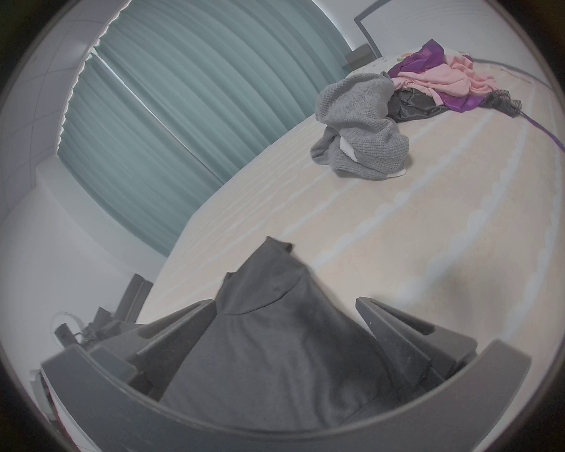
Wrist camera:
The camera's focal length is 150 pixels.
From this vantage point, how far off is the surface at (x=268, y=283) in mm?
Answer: 158 millimetres
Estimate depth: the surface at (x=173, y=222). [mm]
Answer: 1712 millimetres
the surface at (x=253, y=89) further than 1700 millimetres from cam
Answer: no
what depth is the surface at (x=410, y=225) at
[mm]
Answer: 118 millimetres
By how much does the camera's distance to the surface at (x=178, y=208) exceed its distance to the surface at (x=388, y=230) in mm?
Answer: 1467 millimetres
